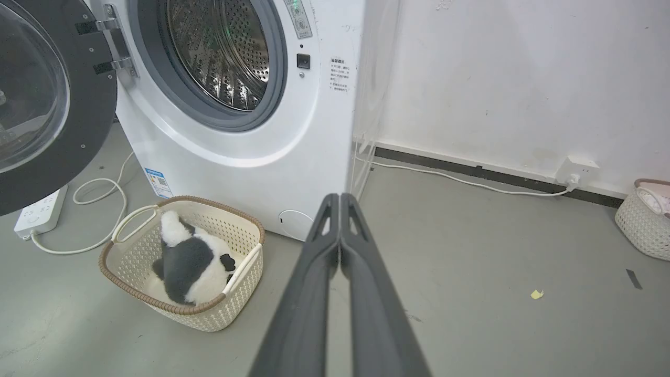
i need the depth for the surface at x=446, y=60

79.4 cm

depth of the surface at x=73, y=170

50.4 cm

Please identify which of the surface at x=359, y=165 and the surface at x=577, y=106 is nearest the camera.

the surface at x=359, y=165

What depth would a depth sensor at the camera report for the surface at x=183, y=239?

56.5 cm

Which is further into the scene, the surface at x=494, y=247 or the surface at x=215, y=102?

the surface at x=494, y=247

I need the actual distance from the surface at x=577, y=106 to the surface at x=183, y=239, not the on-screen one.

114.8 cm

